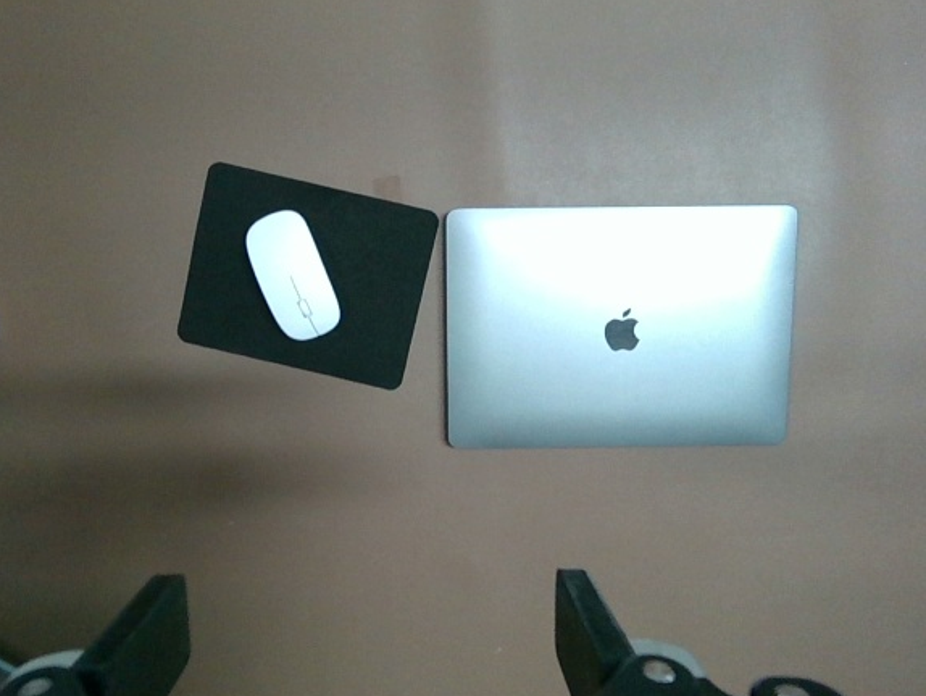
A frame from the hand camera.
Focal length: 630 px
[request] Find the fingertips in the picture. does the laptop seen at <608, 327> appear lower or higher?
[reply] higher
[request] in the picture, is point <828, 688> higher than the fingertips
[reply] no
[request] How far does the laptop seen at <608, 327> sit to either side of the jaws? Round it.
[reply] right 0.18 meters
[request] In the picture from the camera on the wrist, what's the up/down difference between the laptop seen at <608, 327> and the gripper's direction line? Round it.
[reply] up 0.05 meters
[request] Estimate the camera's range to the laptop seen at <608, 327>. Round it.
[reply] 0.55 meters
